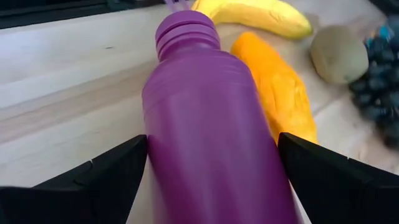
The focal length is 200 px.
- the kiwi at pixel column 338, row 56/the purple bottle at pixel column 212, row 124 closer to camera: the purple bottle
- the banana at pixel column 253, row 14 / the kiwi at pixel column 338, row 56 distance: 0.099 m
- distance camera to the banana at pixel column 253, row 14: 0.225 m
- sensor-to-spot at column 12, row 105 distance: 0.135 m
- camera depth of the spot at column 76, row 126: 0.140 m
- depth reading for the spot at column 106, row 148: 0.139 m
- the spot at column 271, row 54 camera depth: 0.160 m
- Distance (the purple bottle at pixel column 212, row 124, the spot at column 76, row 126): 0.105 m
